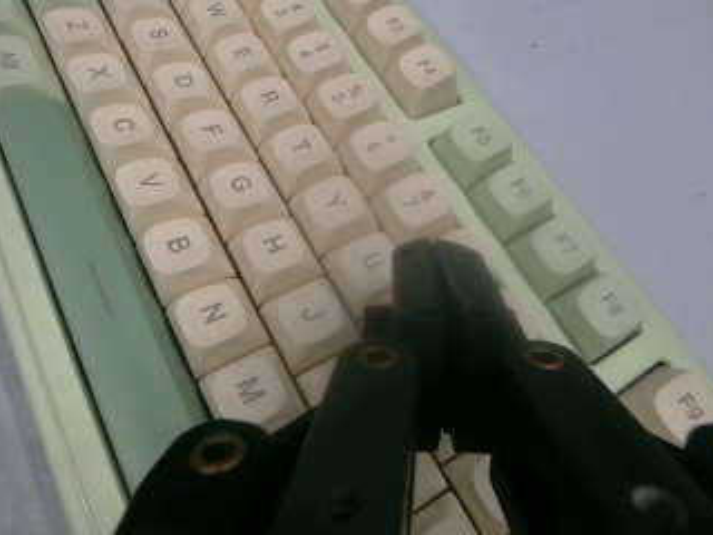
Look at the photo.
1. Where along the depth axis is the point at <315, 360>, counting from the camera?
4.2 inches.
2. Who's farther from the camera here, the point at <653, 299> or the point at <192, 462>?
The point at <653, 299>.
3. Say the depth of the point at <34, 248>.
4.7 inches.
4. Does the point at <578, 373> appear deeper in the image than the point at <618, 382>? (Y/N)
N.
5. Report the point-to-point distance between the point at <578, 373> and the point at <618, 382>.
2.4 inches.
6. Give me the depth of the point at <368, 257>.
4.6 inches.
